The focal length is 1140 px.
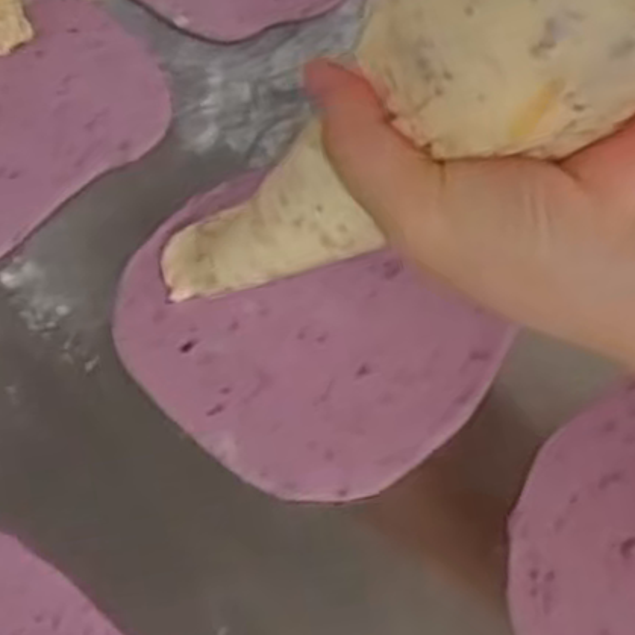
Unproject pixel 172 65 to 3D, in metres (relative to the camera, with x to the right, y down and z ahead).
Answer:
(-0.062, -0.107, 0.483)

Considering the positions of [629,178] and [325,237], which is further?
[325,237]

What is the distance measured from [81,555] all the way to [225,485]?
0.173 ft

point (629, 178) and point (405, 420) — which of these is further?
point (405, 420)

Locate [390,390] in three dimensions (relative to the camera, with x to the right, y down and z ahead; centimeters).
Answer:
(2.6, 2.6, 40.3)

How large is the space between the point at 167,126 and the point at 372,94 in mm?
175

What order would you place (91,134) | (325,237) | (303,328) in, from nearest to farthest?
(325,237), (303,328), (91,134)

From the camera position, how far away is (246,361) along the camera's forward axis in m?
0.409

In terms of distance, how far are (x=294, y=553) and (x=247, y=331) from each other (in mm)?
82

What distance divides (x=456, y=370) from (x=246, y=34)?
0.184m

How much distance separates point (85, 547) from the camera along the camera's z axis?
37.8 centimetres

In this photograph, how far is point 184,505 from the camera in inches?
15.29

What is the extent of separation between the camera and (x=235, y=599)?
0.375 metres

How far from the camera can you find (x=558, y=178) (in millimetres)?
287

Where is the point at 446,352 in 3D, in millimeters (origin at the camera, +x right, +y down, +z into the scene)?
(46, 12, 412)

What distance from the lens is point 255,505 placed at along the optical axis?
390 mm

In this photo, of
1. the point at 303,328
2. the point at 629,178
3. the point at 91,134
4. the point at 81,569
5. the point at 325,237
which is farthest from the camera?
the point at 91,134

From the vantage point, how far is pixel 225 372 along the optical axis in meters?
0.407

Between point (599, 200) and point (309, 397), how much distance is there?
5.92 inches

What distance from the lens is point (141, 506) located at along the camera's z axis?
388 mm

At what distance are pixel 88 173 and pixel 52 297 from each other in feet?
0.186

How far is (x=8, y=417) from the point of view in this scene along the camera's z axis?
40.3 centimetres

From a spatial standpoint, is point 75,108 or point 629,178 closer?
point 629,178
